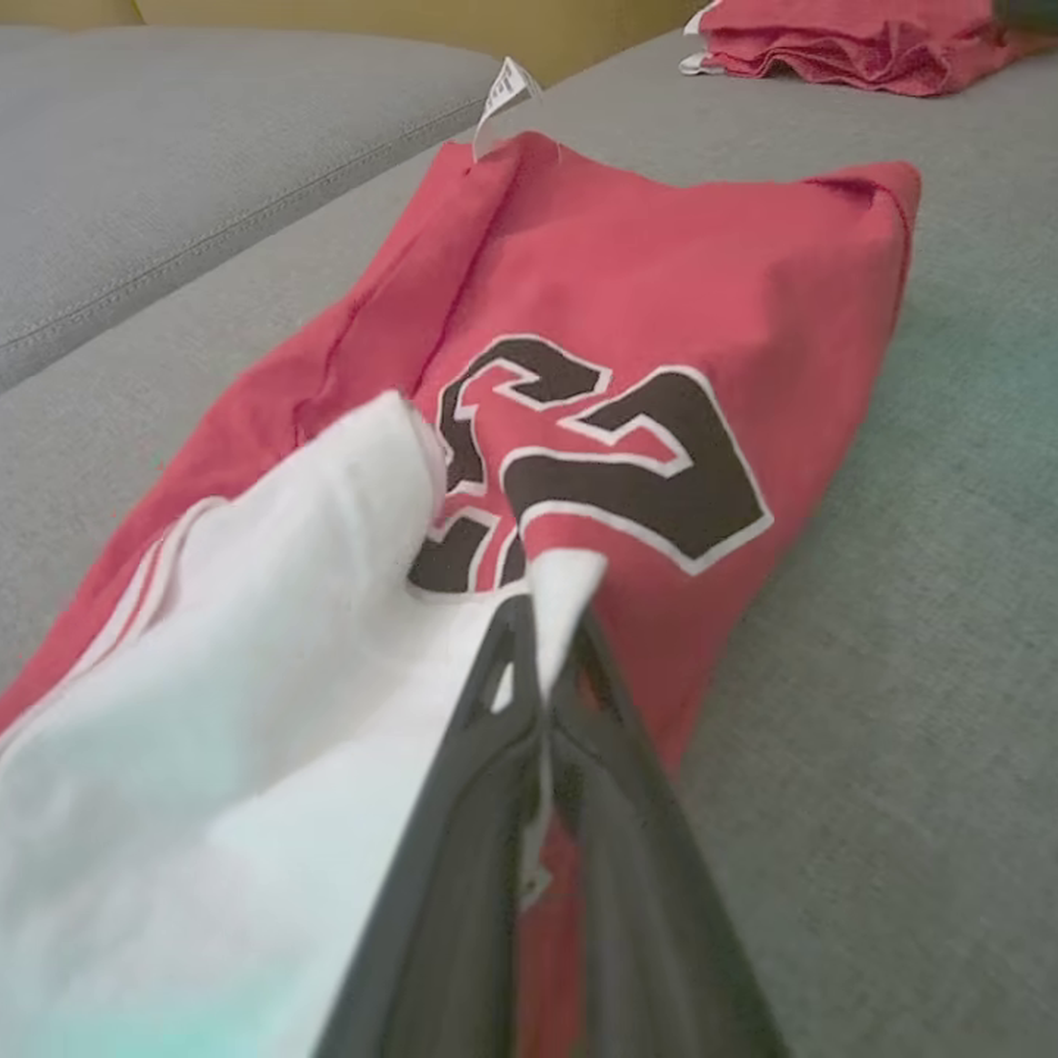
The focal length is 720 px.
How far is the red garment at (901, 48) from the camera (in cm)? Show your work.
Actual span: about 16.9 cm
Edge pixels: (707, 48), (1045, 48)
Span in the image = 1045 - 707 = 338 px
Distance from the camera = focal length * actual span / span in the image = 720 * 16.9 / 338 = 36.0 cm
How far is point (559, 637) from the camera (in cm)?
9.2
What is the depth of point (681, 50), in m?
0.444
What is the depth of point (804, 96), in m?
0.346
